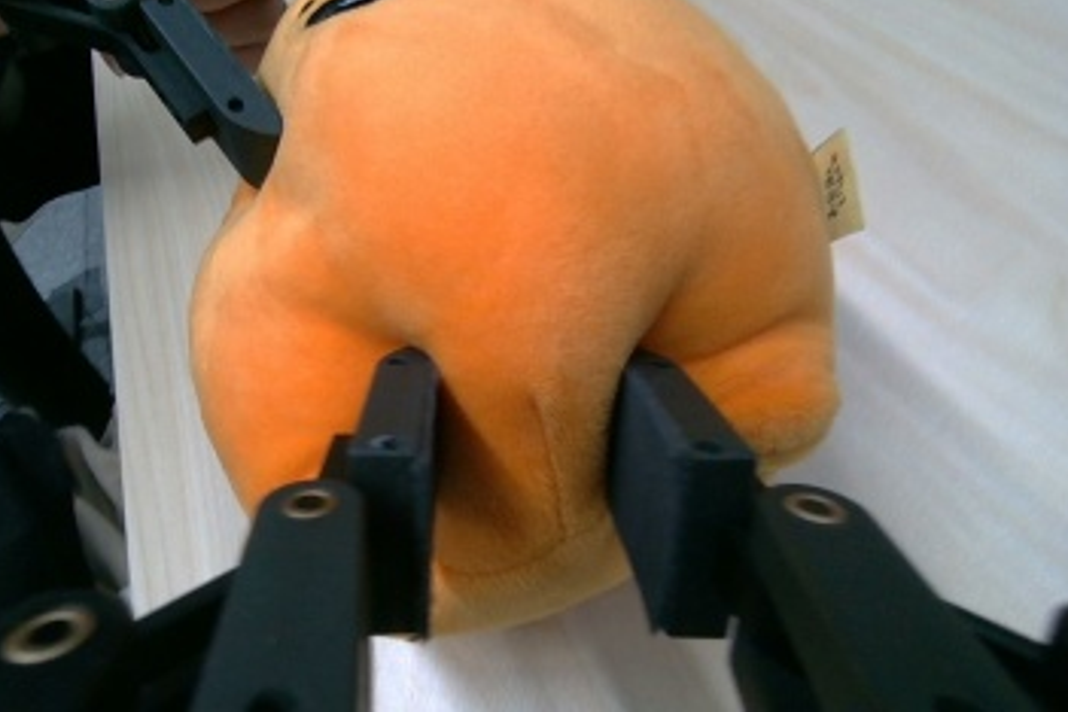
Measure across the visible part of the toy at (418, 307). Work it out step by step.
Physical size ≈ 10.1 cm
Edge pixels: (193, 307), (829, 307)
Size in pixels = 829 - 193 = 636 px
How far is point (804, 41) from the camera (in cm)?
23.1
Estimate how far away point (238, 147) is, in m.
0.13
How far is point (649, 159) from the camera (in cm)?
8.4
